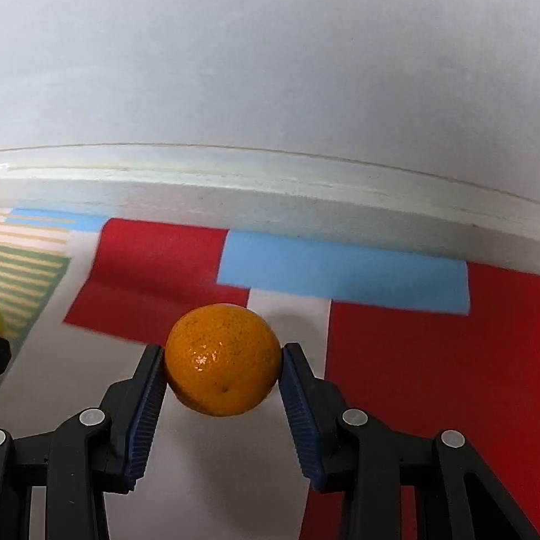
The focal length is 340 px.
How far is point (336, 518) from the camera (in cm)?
10.9
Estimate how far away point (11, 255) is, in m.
0.228
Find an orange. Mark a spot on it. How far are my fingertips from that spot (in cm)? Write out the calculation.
Where the fingertips would meet: at (224, 354), depth ≈ 12.9 cm
Orange: at (221, 353), depth ≈ 10.2 cm
Forward = object depth − fingertip depth = 10.2 − 12.9 = -2.7 cm
Right of the fingertips ≈ -0.1 cm
Down from the fingertips ≈ -0.8 cm
Straight-line distance = √(forward² + right² + down²) = √((-2.7)² + (-0.1)² + (-0.8)²) = 2.8 cm
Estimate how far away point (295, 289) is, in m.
0.193
